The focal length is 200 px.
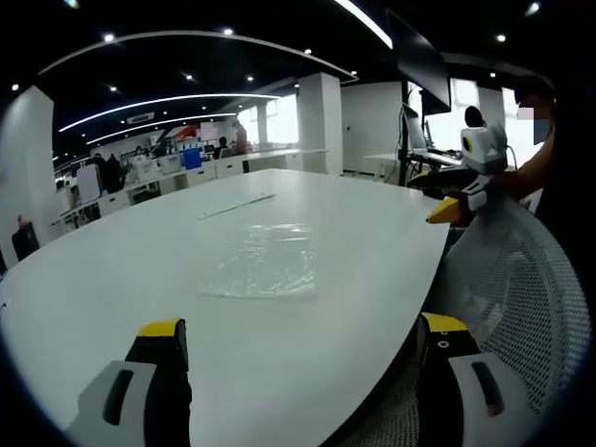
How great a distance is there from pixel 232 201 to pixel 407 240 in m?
0.586

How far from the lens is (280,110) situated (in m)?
5.467

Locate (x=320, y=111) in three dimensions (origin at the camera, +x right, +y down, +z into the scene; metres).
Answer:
(0.511, -2.619, 4.256)

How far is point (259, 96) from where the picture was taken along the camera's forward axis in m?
5.286

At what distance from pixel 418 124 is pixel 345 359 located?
1.254 metres

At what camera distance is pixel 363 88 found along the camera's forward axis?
4332mm

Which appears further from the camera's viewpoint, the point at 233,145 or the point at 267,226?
the point at 233,145

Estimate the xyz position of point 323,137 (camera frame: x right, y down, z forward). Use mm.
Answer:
(598, -1991, 4422)

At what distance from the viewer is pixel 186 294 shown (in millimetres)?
266

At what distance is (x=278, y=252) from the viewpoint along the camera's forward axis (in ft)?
1.236

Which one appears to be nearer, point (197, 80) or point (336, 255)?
point (336, 255)

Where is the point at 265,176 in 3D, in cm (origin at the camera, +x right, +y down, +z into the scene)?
(-19.1, -27.5, 115.7)

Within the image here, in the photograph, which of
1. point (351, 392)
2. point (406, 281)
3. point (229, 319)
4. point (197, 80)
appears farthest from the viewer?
point (197, 80)

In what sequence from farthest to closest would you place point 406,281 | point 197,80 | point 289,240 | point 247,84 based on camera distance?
point 247,84
point 197,80
point 289,240
point 406,281

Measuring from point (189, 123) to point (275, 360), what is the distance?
22.521ft

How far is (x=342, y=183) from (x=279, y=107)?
570.0cm

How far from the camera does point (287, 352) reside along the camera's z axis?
0.183 metres

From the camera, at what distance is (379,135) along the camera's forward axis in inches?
176.13

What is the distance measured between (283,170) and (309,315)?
3.931 ft

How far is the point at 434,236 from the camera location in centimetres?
38.8

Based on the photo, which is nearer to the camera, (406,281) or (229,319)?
(229,319)

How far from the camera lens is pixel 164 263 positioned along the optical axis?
1.130 ft

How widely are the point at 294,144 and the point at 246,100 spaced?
2.565 metres
